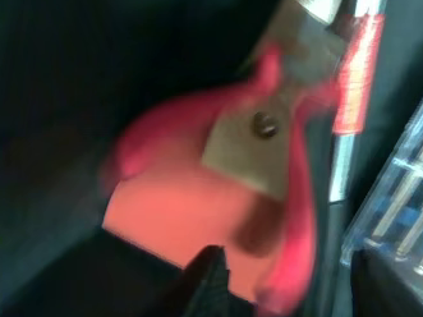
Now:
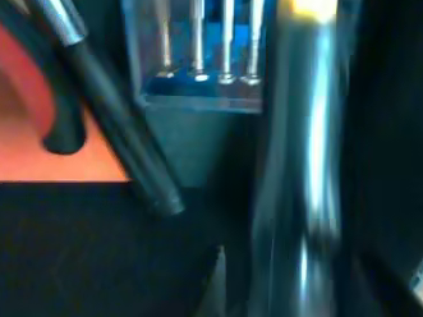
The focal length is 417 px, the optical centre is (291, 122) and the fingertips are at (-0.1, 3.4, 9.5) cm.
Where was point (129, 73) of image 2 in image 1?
[347, 230]
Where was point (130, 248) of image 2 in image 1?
out of view
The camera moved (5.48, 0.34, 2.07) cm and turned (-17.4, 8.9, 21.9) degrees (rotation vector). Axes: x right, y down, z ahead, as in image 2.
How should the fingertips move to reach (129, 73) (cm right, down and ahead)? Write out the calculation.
Same point in image 1: (347, 230)
Lens distortion: small
With the camera's turn undone = (347, 230) rotated by (17.4, -8.9, -21.9) degrees = (294, 88)
Parallax in x = 294 - 129 = 165 px
Pixels from centre = 294 - 291 = 3 px
Depth = (focal length * move right - pixels from centre * move ahead) / parallax = (417 * 5.48 - 3 * 2.07) / 165 = (2285.16 - 6.21) / 165 = 2278.95 / 165 = 13.8 cm
Right of the camera = (x - centre x) * depth / focal length = (129 - 291) * 13.8 / 417 = -5.4 cm
Down from the camera = (y - centre y) * depth / focal length = (73 - 122) * 13.8 / 417 = -1.6 cm
Offset = (right, down, depth) - fingertips = (-5.4, -1.6, 13.8) - (-0.1, 3.4, 9.5) = (-5.3, -5.0, 4.3) cm
Would the fingertips close on that exact spot? no
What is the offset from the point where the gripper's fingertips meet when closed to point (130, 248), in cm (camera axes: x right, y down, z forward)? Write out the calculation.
Same point in image 1: out of view, so can't triangulate
Depth by eye: about 15.4 cm
Right of the camera = (x - centre x) * depth / focal length = (130 - 291) * 15.4 / 417 = -5.9 cm
Down from the camera = (y - centre y) * depth / focal length = (248 - 122) * 15.4 / 417 = 4.7 cm
Offset = (right, down, depth) - fingertips = (-5.9, 4.7, 15.4) - (-0.1, 3.4, 9.5) = (-5.8, 1.3, 5.9) cm
Would the fingertips close on that exact spot? no
